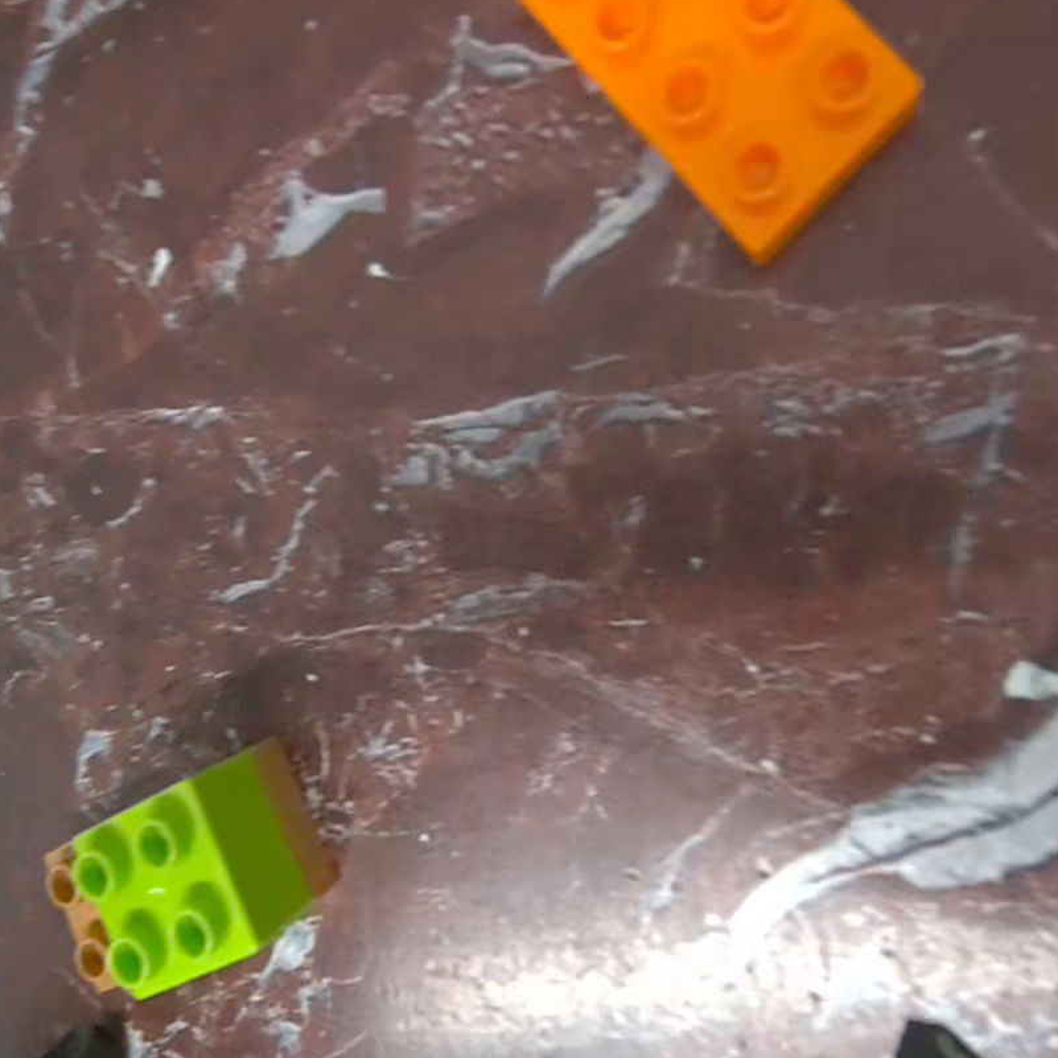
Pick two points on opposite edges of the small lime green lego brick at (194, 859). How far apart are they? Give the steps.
Physical span ≈ 3.1 cm
Edge pixels: (162, 792), (242, 957)
Span in the image = √((242 - 162)² + (957 - 792)²) = 183 px
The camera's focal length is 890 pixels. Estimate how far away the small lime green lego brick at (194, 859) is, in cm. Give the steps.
Depth = focal length × physical span / span in the image = 890 × 3.1 / 183 = 15.1 cm
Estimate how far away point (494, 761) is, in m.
0.172
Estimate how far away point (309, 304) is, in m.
0.179
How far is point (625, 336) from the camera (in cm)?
15.7
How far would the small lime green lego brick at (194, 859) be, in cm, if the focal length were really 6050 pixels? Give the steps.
Depth = focal length × physical span / span in the image = 6050 × 3.1 / 183 = 102.5 cm
